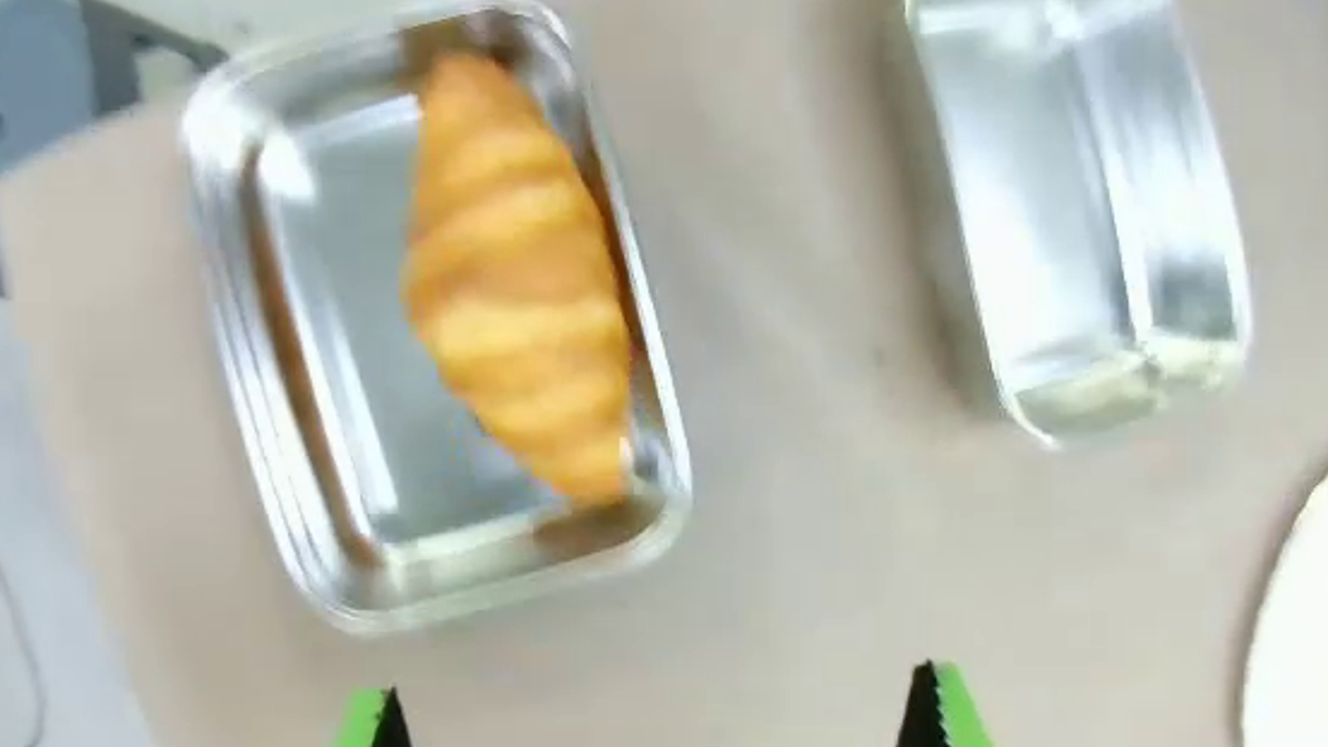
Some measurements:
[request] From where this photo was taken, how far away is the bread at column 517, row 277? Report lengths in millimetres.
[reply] I'd say 240 mm.
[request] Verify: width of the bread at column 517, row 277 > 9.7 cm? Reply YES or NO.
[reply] NO.
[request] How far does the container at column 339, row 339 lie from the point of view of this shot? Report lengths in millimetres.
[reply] It's about 302 mm away.
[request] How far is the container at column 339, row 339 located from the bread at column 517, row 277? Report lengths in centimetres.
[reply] Looks like 9.3 cm.
